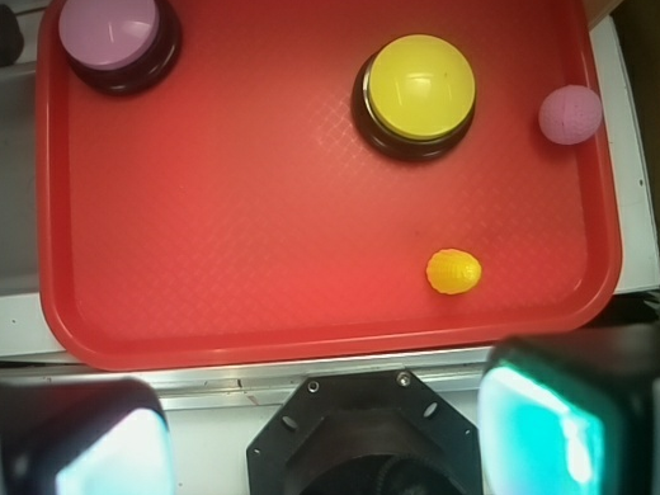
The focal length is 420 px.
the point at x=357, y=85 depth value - 0.295 m
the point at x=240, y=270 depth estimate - 0.294 m
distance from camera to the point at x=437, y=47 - 0.278 m
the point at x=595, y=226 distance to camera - 0.296 m
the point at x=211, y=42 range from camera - 0.308 m
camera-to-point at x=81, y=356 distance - 0.277 m
